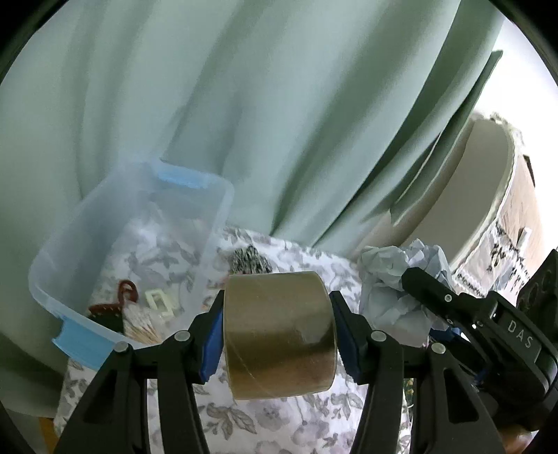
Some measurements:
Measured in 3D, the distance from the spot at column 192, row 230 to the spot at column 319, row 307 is 42 cm.
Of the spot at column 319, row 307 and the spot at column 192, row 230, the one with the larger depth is the spot at column 192, row 230.
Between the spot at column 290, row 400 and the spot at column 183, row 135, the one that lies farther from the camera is the spot at column 183, row 135.
